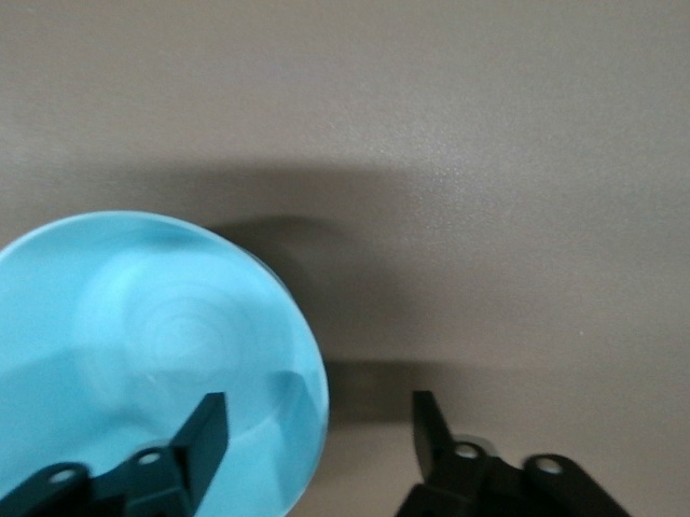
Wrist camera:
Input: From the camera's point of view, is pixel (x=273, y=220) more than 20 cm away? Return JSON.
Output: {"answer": false}
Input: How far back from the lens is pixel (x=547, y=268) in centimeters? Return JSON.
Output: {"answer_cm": 16.4}
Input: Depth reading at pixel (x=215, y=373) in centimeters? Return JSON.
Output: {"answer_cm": 17.1}
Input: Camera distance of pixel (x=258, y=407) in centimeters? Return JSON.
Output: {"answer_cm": 17.3}
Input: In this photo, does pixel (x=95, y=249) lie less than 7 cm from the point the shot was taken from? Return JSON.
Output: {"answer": false}
